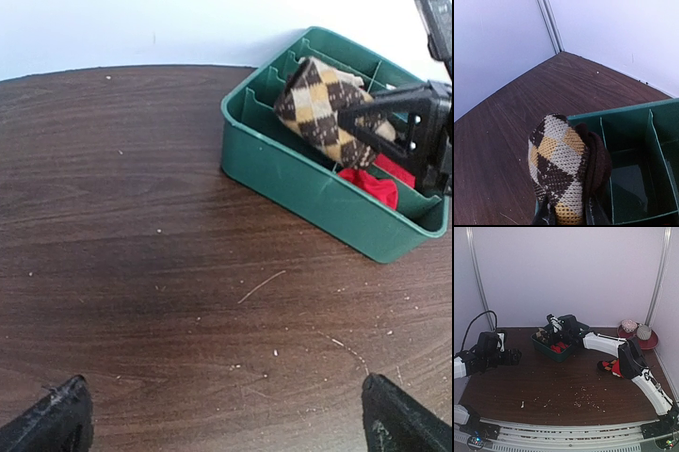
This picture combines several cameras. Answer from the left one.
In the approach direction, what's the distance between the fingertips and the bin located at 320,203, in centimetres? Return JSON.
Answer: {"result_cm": 21.1}
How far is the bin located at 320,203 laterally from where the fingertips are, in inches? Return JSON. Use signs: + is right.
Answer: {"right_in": 3.4}
